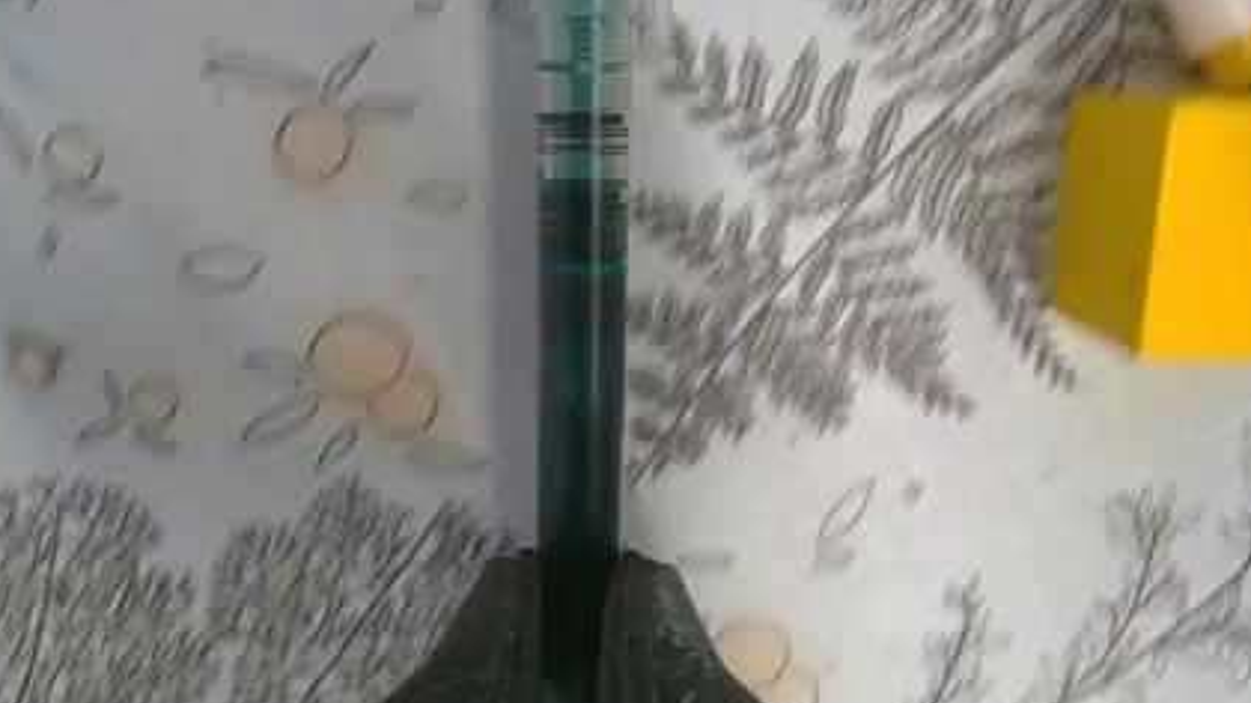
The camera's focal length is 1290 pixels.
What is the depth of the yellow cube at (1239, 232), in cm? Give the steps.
Physical size ≈ 2.5 cm
Opposite edges: (1239, 96), (1239, 358)
Size in the image = 358 − 96 = 262 px
Depth = focal length × physical size ÷ size in the image = 1290 × 2.5 ÷ 262 = 12.3 cm
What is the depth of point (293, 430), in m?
0.15
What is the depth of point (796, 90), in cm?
14.1
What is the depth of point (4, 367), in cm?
14.5
